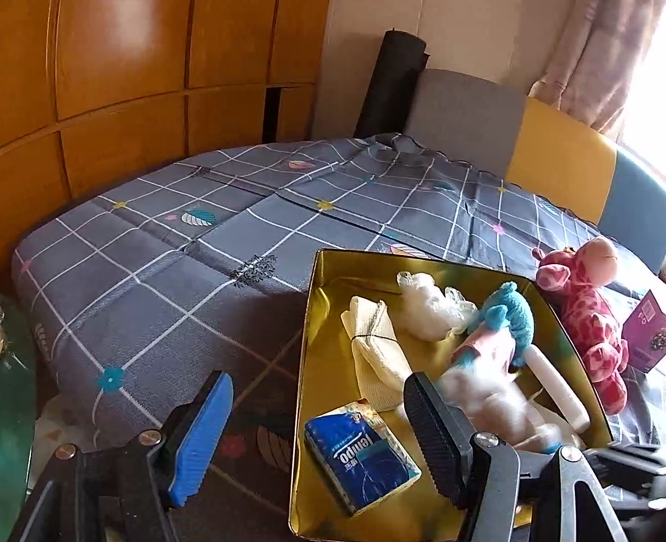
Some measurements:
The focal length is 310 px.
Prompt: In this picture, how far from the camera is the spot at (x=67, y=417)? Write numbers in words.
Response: seven inches

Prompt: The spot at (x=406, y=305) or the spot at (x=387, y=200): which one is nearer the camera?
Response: the spot at (x=406, y=305)

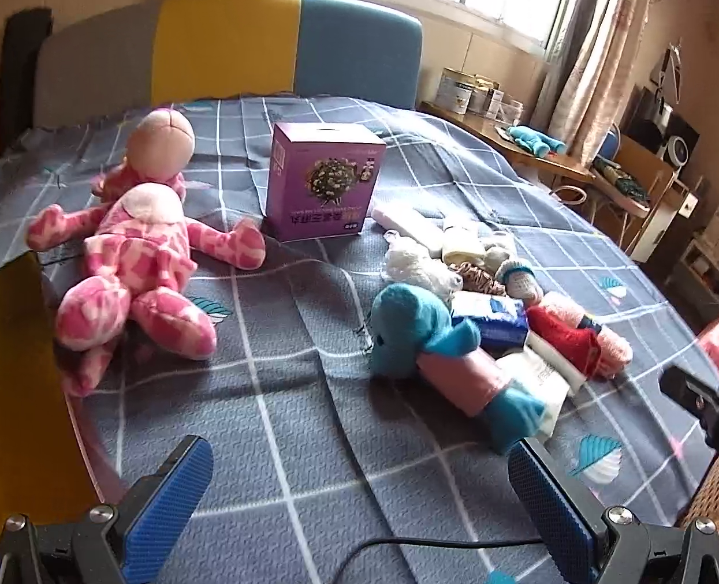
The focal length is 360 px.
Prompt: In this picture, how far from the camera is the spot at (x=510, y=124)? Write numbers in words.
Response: fifty-two inches

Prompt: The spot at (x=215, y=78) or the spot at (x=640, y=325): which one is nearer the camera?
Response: the spot at (x=640, y=325)

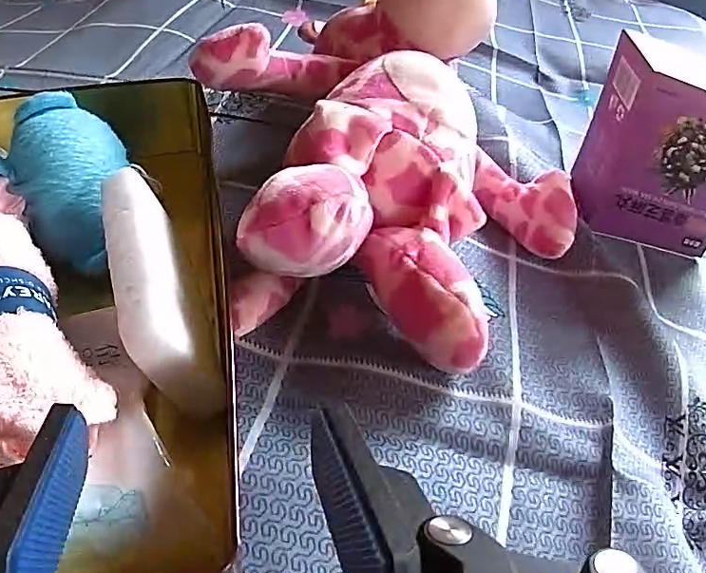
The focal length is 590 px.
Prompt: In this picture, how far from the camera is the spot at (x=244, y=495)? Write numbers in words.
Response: eight inches

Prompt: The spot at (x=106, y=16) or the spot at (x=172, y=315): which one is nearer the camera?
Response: the spot at (x=172, y=315)

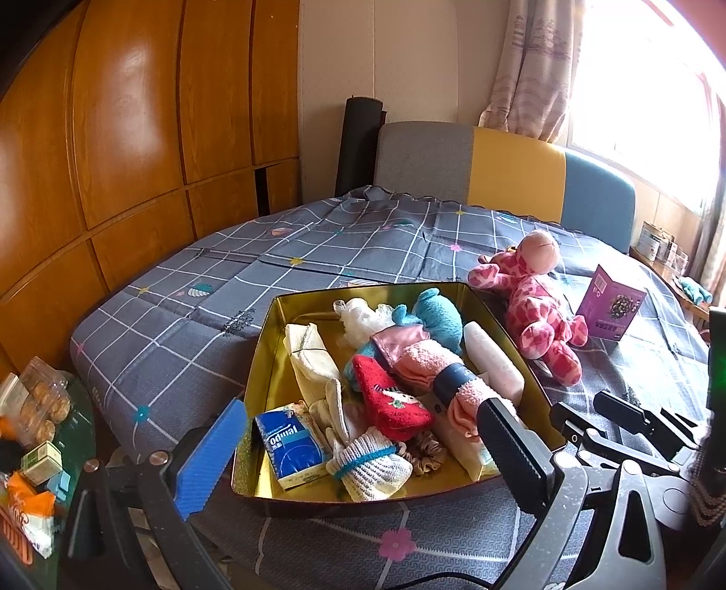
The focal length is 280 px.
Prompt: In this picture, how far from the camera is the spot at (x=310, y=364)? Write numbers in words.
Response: eleven inches

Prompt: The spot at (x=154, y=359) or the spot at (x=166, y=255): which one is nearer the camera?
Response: the spot at (x=154, y=359)

